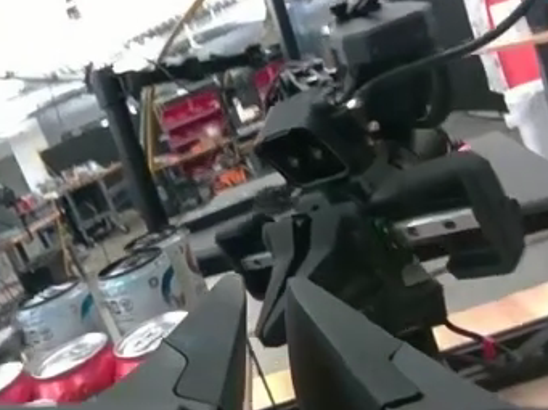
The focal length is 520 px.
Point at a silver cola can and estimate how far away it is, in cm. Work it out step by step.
Pixel: (140, 290)
Edge pixels: (106, 305), (174, 271)
Apparent size = √((174 − 106)² + (305 − 271)²) = 76 px
Physical size ≈ 5.5 cm
Depth = focal length × physical size ÷ apparent size = 520 × 5.5 ÷ 76 = 37.6 cm
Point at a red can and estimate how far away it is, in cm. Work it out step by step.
Pixel: (73, 373)
Edge pixels: (33, 392), (111, 353)
Apparent size = √((111 − 33)² + (392 − 353)²) = 87 px
Physical size ≈ 5.5 cm
Depth = focal length × physical size ÷ apparent size = 520 × 5.5 ÷ 87 = 32.9 cm
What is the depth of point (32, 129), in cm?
479.9
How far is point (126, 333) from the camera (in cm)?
38.5
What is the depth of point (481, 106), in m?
4.537
